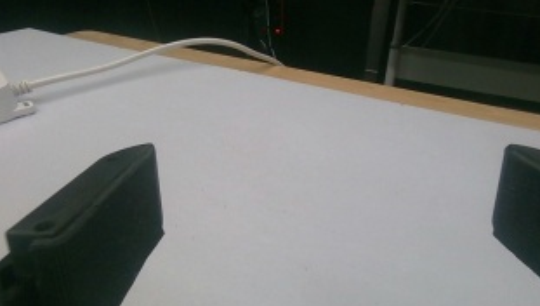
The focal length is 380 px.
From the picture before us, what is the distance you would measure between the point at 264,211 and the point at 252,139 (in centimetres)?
9.3

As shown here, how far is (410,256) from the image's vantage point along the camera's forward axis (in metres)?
0.212

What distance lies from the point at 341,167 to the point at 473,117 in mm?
207

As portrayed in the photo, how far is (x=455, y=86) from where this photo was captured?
166.3 centimetres

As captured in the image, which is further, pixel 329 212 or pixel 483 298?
pixel 329 212

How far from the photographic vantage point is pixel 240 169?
0.931 ft

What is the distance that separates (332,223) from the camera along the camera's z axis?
23.4 cm

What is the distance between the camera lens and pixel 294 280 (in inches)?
7.74

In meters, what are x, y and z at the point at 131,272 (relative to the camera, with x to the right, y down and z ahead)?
(-0.028, 0.024, 0.078)

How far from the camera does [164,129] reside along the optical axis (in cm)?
33.5

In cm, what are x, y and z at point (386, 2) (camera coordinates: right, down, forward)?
(47.7, -61.5, 149.9)

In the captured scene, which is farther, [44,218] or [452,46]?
[452,46]

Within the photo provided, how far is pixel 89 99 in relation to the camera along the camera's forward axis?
1.261 feet

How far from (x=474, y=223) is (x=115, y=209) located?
23.1 cm

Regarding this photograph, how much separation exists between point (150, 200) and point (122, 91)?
14.04 inches

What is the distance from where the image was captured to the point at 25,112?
1.147 ft

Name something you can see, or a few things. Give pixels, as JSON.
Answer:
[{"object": "cord", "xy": [141, 54]}]

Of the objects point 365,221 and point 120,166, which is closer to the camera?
point 120,166
